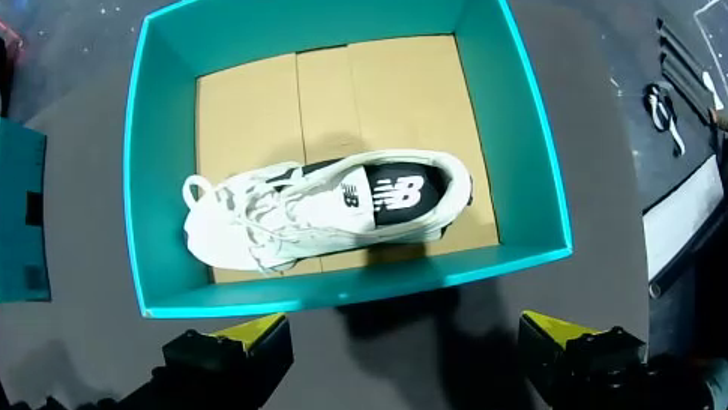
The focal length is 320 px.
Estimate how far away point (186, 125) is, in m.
0.313
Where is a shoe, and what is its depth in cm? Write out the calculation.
Position in the image: (321, 200)
Edges: (322, 163), (334, 252)
Size in pixels = √((334 - 322)² + (252 - 163)²) = 90 px
True size ≈ 7.6 cm
Distance = focal length × true size / size in pixels = 320 × 7.6 / 90 = 27.0 cm
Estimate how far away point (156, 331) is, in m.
0.306
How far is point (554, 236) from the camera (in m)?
0.252
